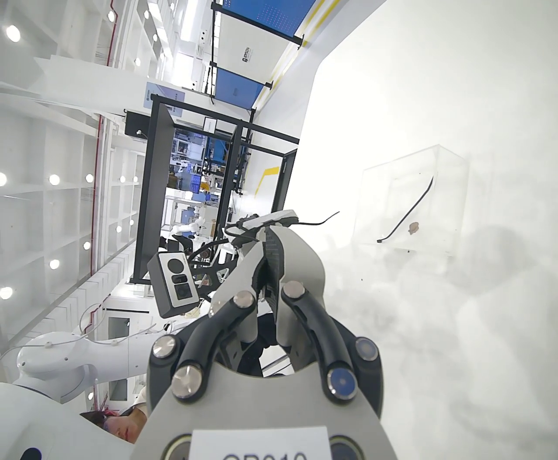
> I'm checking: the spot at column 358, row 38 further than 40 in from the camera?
No
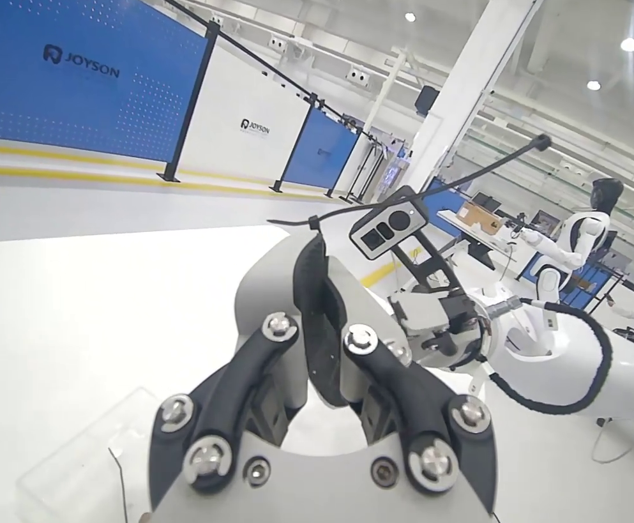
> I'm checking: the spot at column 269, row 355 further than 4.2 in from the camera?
No
